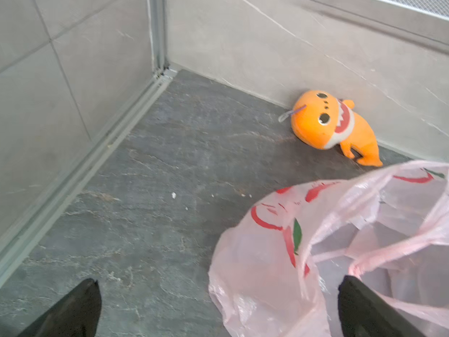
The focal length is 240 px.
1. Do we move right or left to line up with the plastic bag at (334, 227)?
Right
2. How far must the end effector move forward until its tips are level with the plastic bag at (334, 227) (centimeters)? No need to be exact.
12 cm
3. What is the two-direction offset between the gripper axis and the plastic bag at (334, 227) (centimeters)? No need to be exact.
11 cm right, then 8 cm down
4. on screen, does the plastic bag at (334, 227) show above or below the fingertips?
Above
